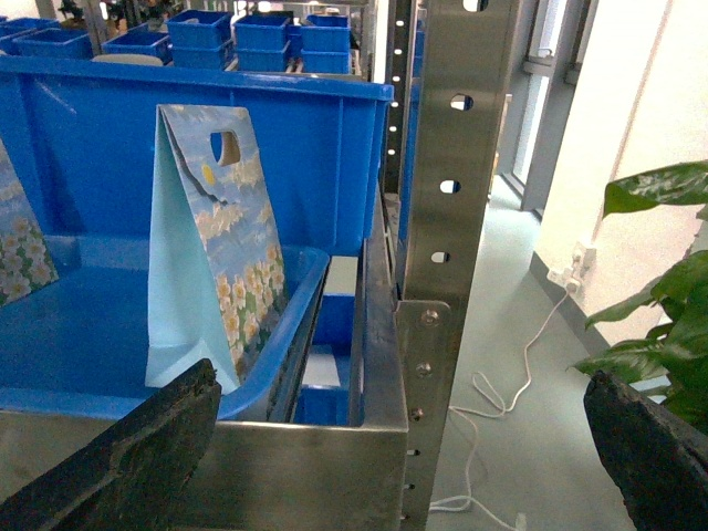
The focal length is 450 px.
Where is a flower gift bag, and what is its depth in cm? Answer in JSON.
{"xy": [217, 299], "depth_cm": 23.1}
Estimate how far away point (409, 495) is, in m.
0.420
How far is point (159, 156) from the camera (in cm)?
20.5
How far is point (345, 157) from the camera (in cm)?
42.3
